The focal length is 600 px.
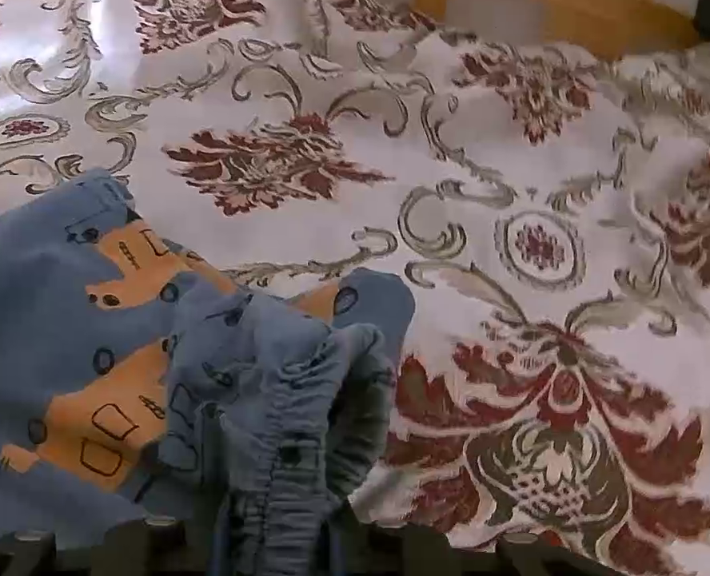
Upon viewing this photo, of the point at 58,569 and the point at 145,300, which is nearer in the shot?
the point at 58,569

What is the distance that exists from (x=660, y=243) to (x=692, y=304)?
0.204 feet

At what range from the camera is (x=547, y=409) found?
0.24 metres

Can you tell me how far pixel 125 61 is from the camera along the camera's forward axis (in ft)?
1.76

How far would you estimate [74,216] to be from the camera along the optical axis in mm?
251

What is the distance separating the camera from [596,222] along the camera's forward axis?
433 millimetres

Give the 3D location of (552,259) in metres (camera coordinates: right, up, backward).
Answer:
(0.128, 0.021, -0.375)

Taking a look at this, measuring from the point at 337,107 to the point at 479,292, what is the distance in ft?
0.86

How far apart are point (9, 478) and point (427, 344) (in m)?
0.18

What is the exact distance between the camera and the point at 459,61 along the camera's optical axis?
57.6cm

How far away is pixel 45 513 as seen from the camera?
15.5 cm

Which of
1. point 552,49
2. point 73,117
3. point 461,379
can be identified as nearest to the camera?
point 461,379

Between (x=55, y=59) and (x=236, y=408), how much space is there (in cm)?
48.7

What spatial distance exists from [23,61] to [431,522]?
20.13 inches

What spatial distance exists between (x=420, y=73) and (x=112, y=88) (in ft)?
0.97

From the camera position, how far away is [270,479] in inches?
4.89

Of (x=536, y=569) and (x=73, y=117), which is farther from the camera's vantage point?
(x=73, y=117)

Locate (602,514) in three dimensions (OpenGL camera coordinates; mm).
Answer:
(98, -84, -205)

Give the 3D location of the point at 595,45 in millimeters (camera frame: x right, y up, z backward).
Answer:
(341, 344, -742)

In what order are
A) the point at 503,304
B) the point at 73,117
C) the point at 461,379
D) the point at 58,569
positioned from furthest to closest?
the point at 73,117
the point at 503,304
the point at 461,379
the point at 58,569

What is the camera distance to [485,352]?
264mm

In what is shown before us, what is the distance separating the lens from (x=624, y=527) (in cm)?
20.2

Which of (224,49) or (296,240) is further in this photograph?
(224,49)
